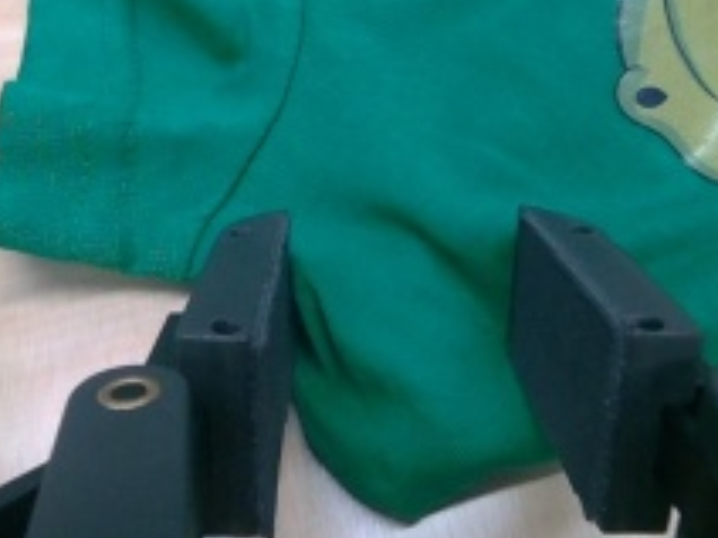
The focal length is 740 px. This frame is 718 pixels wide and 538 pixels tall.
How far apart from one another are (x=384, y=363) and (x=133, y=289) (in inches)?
1.57

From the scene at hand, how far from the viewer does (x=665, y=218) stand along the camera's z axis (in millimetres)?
102

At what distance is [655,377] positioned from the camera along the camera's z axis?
72 millimetres

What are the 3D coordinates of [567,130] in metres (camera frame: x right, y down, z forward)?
(0.031, -0.021, 0.110)

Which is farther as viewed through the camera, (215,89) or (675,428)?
(215,89)

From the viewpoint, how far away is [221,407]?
0.072 meters

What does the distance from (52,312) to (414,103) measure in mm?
66

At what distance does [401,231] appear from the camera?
0.102 m

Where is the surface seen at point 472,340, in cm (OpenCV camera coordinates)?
(1.5, 0.9, 9.7)

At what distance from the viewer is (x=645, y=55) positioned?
0.116 metres

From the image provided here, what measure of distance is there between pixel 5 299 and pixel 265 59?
57 mm

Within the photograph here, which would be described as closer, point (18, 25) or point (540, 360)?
point (540, 360)

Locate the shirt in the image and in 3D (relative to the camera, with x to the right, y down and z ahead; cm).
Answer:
(421, 79), at (1.0, -3.0, 11.6)

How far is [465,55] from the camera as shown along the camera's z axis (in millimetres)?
119

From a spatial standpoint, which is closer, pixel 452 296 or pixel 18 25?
pixel 452 296

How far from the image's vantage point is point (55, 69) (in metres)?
0.120

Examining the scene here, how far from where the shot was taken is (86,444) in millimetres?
62
